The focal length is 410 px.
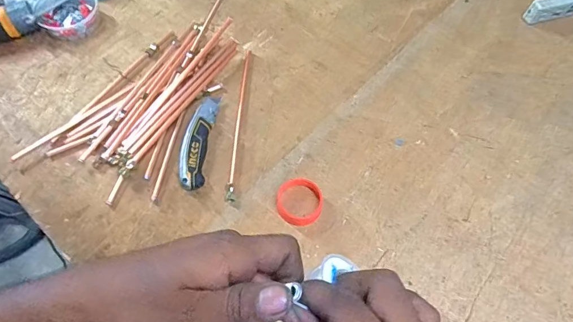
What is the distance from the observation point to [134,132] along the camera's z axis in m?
0.649

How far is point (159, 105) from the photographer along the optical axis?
26.49 inches

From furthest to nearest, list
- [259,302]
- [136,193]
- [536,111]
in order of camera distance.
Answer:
[536,111]
[136,193]
[259,302]

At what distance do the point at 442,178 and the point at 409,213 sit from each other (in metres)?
0.085

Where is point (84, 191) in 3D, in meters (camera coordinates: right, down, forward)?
(-0.306, 0.047, 0.623)

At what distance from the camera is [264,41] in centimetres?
77.5

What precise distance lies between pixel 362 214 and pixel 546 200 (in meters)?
0.283

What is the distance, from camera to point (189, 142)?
0.636 meters

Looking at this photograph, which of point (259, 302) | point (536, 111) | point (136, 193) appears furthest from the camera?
point (536, 111)

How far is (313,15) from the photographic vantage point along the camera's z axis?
0.805 metres

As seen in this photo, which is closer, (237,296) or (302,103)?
(237,296)

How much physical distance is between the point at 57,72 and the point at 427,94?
65.8cm

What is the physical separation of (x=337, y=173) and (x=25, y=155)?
48.9 centimetres

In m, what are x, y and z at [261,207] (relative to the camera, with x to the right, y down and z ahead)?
(-0.037, 0.069, 0.609)

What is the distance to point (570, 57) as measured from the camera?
74.5 centimetres

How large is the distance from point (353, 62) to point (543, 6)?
0.383 m

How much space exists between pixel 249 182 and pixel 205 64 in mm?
236

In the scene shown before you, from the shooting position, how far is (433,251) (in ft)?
1.885

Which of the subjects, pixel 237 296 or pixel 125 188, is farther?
pixel 125 188

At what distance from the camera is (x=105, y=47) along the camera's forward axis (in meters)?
0.764

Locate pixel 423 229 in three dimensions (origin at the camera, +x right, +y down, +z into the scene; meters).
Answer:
(0.200, 0.099, 0.592)

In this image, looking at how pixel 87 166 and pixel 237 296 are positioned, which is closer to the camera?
pixel 237 296

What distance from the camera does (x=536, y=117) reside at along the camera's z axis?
0.682 metres
